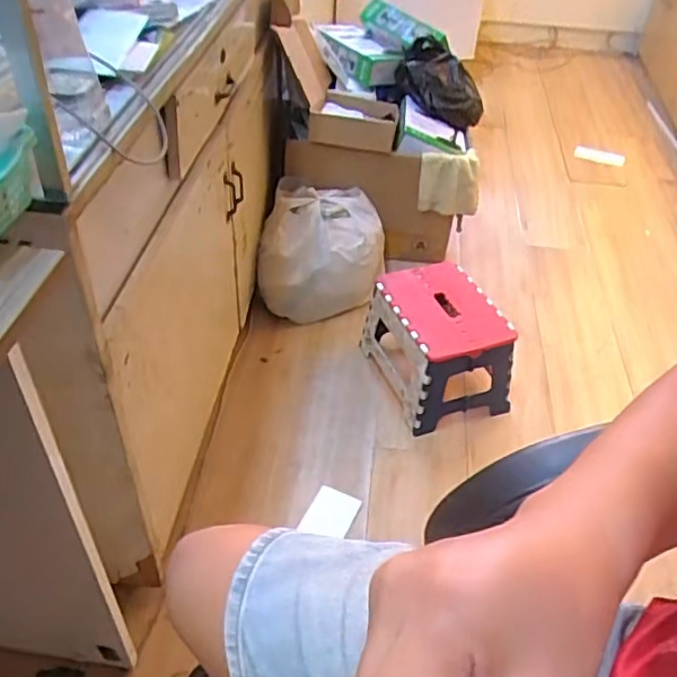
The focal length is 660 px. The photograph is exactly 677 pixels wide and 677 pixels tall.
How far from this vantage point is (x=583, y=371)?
1531 millimetres

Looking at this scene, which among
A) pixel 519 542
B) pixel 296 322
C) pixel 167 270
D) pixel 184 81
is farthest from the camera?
pixel 296 322

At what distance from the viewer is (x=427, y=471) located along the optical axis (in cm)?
129.2

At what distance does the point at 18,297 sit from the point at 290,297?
3.618 ft

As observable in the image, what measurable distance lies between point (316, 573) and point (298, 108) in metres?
1.53

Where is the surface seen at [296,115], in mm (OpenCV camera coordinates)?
(-116, -613, 1819)

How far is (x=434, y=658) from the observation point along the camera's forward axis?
22.8 cm

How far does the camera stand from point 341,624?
48.9 centimetres

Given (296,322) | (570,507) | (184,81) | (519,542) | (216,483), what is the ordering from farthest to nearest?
(296,322), (216,483), (184,81), (570,507), (519,542)

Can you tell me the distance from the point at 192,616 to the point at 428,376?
2.569 feet

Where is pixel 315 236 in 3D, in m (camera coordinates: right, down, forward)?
(-0.054, -0.238, 1.543)

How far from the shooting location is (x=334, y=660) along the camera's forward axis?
0.48 m

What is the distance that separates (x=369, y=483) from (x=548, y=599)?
1.03m

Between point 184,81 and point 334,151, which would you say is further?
point 334,151

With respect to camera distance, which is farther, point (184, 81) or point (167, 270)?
point (167, 270)

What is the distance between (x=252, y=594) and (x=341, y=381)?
970 millimetres

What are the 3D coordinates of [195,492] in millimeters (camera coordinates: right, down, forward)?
(-263, 284, 1220)

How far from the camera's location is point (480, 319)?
1.35 m

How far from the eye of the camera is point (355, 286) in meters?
1.61

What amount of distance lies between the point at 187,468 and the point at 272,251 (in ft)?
1.95

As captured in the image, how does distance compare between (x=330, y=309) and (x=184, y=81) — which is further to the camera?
(x=330, y=309)

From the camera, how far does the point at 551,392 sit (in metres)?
1.46

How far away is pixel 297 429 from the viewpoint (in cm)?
137.6
